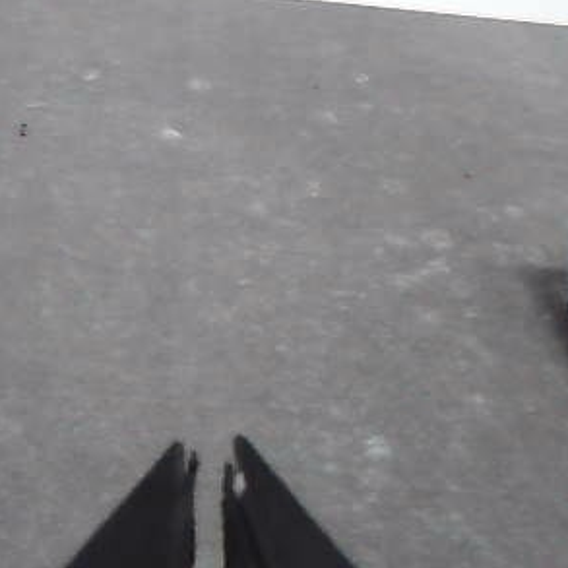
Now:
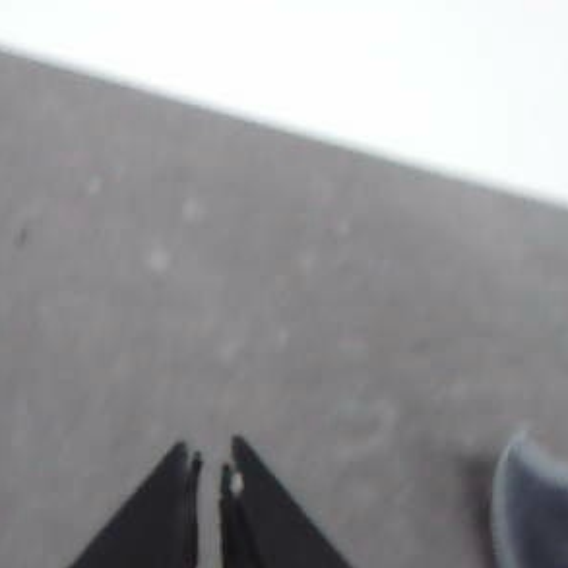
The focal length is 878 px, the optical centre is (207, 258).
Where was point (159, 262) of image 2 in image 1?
[173, 134]
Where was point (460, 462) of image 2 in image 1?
[527, 275]
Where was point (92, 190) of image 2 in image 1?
[90, 79]
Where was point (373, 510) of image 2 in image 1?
[440, 332]
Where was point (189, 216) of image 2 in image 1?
[196, 89]
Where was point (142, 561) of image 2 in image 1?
on the gripper
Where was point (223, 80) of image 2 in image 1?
out of view
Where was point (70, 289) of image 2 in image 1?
[81, 170]
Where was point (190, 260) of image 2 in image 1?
[205, 128]
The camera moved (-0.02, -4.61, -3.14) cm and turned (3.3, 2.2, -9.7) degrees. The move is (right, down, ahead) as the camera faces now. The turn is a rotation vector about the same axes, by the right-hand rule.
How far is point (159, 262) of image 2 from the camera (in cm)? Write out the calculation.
Match in image 1: (173, 134)
Lens distortion: small
Without the rotation = (173, 134) rotated by (-3.3, -2.2, 9.7) degrees = (157, 178)
Parallax in y = 178 − 262 = -84 px
Pixels from centre = 178 − 258 = -80 px
Depth = (focal length × move down − pixels from centre × move ahead) ÷ parallax = (878 × (-4.61) − (-80) × (-3.14)) ÷ (-84) = (-4047.58 − 251.2) ÷ (-84) = -4298.78 ÷ (-84) = 51.2 cm
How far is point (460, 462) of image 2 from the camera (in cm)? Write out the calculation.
Match in image 1: (527, 275)
Lens distortion: small
Without the rotation = (527, 275) rotated by (-3.3, -2.2, 9.7) degrees = (479, 375)
Parallax in y = 375 − 462 = -87 px
Pixels from centre = 375 − 258 = 117 px
Depth = (focal length × move down − pixels from centre × move ahead) ÷ parallax = (878 × (-4.61) − 117 × (-3.14)) ÷ (-87) = (-4047.58 − (-367.38)) ÷ (-87) = -3680.2 ÷ (-87) = 42.3 cm
